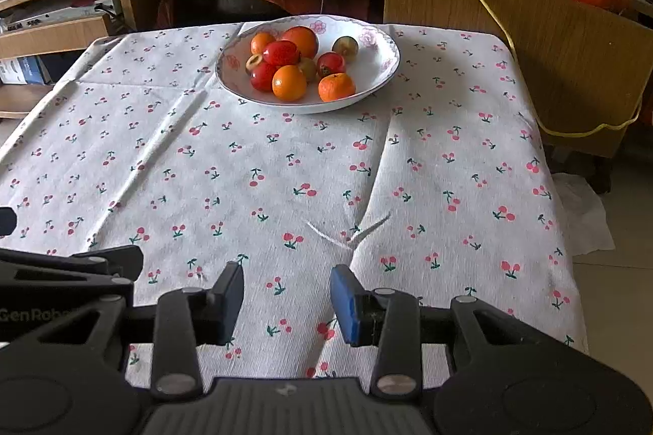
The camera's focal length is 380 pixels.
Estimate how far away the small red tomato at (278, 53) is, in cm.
35.9
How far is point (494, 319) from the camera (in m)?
0.075
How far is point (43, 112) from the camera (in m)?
0.390
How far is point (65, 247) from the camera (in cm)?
26.5
